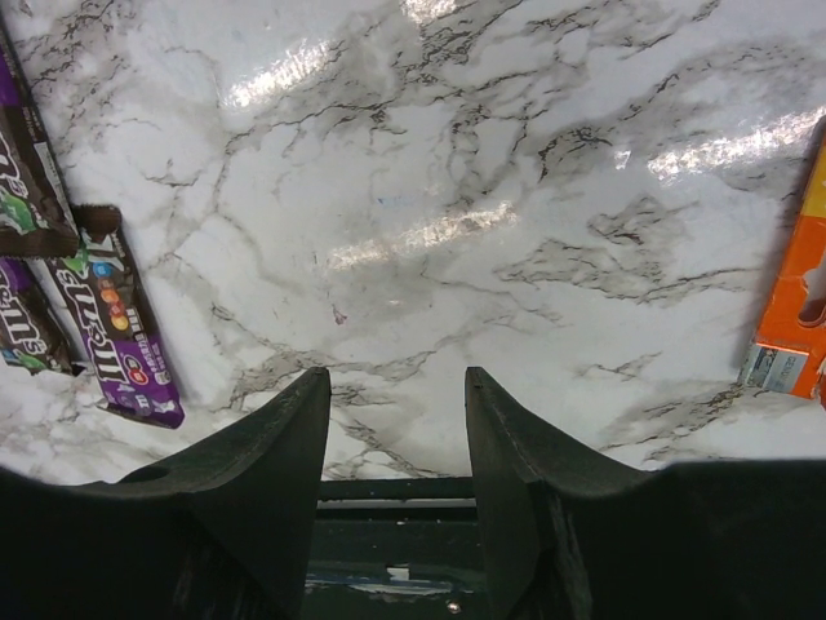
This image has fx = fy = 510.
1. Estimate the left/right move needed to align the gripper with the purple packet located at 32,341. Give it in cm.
22.3 to the left
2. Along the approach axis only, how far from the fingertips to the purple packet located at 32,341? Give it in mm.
101
